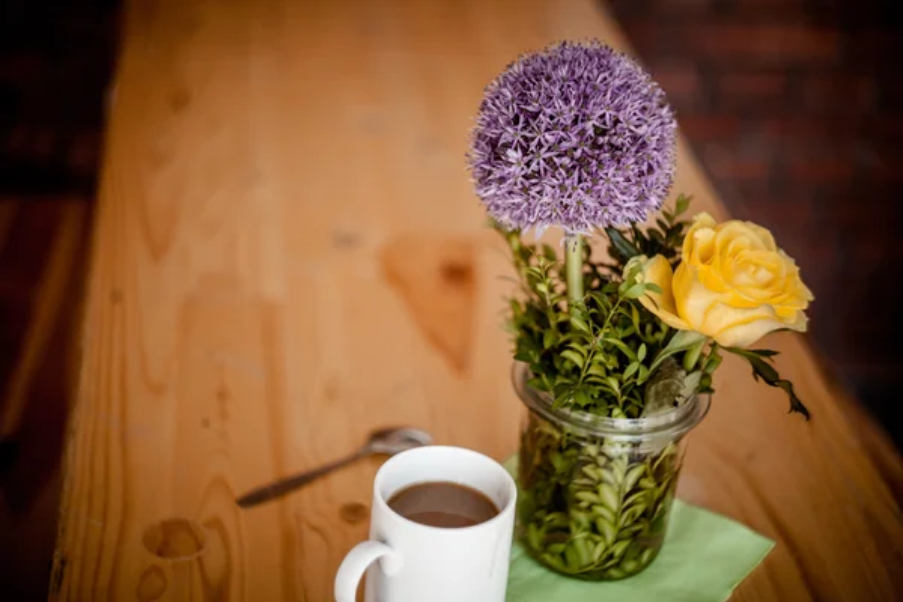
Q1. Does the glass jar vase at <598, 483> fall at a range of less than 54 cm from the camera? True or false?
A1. false

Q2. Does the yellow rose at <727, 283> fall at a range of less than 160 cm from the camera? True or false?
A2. true

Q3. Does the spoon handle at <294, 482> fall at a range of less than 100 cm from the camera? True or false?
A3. true

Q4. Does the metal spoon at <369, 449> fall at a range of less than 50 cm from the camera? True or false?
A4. false

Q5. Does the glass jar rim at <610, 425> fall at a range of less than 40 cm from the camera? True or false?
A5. false

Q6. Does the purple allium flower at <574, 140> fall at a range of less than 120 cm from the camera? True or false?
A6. true

